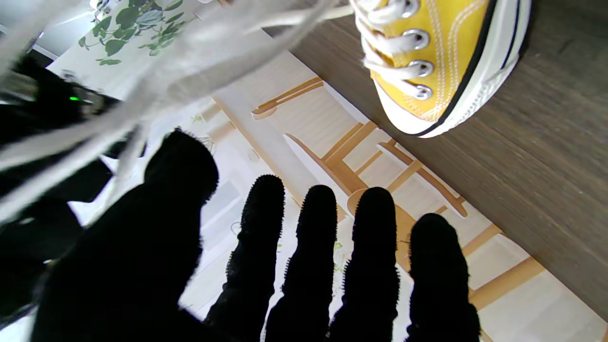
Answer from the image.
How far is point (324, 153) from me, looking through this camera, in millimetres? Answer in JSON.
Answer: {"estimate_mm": 382}
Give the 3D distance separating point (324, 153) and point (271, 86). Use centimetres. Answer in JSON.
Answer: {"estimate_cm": 17.4}
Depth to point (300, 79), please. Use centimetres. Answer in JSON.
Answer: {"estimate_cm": 45.1}
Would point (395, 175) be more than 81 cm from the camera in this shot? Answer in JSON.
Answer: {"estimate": false}
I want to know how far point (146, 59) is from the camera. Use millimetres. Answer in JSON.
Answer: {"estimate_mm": 606}
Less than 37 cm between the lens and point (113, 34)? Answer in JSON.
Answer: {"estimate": false}
